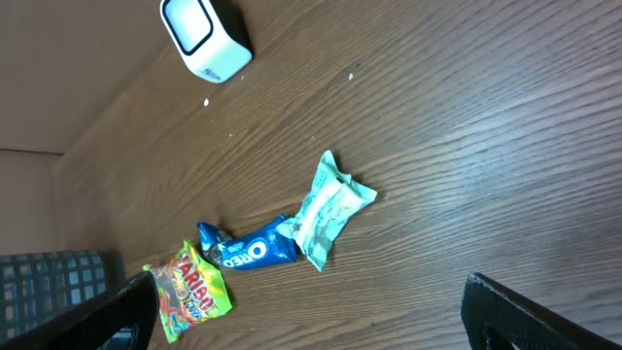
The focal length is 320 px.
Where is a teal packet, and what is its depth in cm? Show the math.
Position in the image: (337, 197)
Opposite edges: (299, 245), (349, 175)
Size in pixels = √((349 - 299)² + (245 - 175)²) = 86 px
True size ≈ 10.0 cm
Depth = focal length · true size / size in pixels = 320 · 10.0 / 86 = 37.2 cm
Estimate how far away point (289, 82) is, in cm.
42.8
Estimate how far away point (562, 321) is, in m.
0.064
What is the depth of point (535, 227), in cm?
26.9
